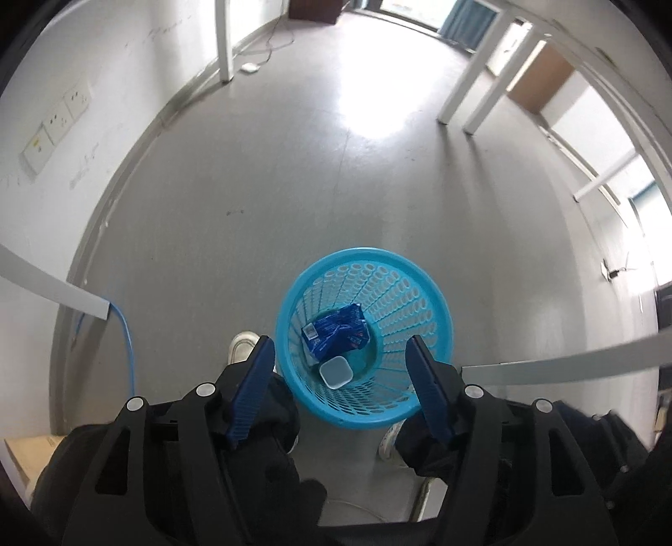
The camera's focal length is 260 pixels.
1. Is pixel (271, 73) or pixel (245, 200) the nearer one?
pixel (245, 200)
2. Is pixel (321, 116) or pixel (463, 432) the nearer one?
pixel (463, 432)
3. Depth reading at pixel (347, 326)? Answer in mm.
507 mm
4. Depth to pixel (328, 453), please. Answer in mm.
468 mm
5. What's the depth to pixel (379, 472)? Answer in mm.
470 mm
